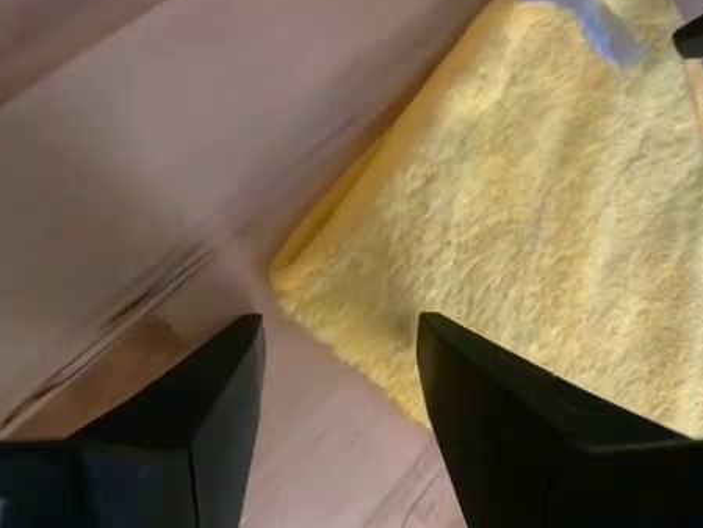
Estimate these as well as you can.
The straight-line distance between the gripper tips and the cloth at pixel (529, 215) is 6 centimetres.
